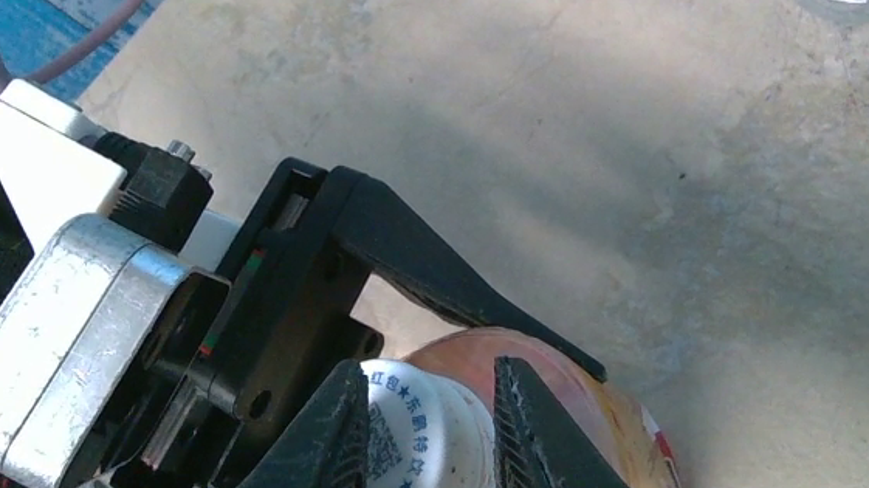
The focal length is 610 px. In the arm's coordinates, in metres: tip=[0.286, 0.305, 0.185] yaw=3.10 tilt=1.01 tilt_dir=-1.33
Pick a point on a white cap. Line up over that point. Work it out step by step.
White cap: pixel (429, 482)
Spot straight below the gripper: (433, 392)
Error right in the picture ≈ 0.002 m
Error up in the picture ≈ -0.013 m
Picture right, in the arm's axes = (cos(yaw), sin(yaw)) = (cos(3.10), sin(3.10)) = (-0.999, 0.042)
Picture up, in the arm's axes = (-sin(yaw), cos(yaw)) = (-0.042, -0.999)
Move = error right × picture right + error up × picture up = 0.002 × (-0.999, 0.042) + (-0.013) × (-0.042, -0.999) = (-0.001, 0.013) m
Target = tip + move = (0.286, 0.305) + (-0.001, 0.013) = (0.285, 0.318) m
Length of the move = √((-0.001)² + 0.013²) = 0.013 m
Lined up to begin with (within 0.02 m)? 0.013 < 0.02, so yes
